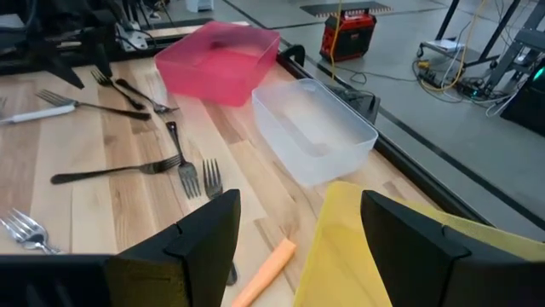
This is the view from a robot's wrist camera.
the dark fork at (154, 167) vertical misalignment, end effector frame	0.101m down
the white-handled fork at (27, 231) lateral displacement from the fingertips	0.298m to the left
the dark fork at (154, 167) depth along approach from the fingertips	0.271m
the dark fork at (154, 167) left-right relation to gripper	left
